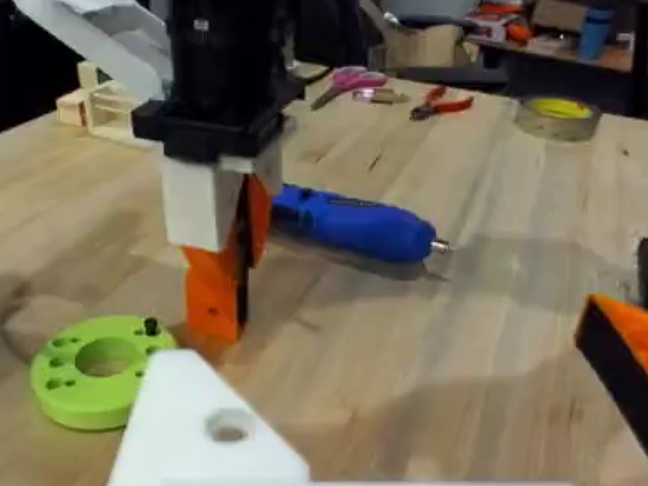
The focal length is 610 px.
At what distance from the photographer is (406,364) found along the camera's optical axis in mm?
416

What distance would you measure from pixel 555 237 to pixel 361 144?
26.6 centimetres

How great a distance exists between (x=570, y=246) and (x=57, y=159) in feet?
1.749

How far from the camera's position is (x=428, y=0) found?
7.658 ft

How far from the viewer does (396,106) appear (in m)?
0.882

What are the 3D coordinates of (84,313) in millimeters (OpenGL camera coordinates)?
(-175, -51, -437)

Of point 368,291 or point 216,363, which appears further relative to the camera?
point 368,291

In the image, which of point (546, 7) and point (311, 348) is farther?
point (546, 7)

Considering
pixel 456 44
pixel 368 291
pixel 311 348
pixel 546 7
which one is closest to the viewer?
pixel 311 348

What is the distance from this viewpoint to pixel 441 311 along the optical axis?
47.0 centimetres

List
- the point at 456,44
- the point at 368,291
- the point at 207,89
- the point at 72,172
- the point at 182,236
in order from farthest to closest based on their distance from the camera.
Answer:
the point at 456,44, the point at 72,172, the point at 368,291, the point at 182,236, the point at 207,89

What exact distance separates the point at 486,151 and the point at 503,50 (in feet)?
5.722

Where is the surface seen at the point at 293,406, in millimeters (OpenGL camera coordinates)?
(-19, -102, -375)

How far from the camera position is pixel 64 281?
47.0 centimetres

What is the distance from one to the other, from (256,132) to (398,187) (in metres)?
0.365

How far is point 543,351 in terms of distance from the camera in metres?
0.437

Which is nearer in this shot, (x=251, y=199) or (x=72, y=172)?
(x=251, y=199)

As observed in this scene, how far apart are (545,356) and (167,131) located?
30.0 cm

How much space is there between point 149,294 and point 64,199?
18.5cm

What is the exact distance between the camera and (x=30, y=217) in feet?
1.801

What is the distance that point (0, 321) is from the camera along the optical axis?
423 mm

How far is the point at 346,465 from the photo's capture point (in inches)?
13.36

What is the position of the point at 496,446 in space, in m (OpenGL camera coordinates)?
(0.102, -0.121, -0.360)
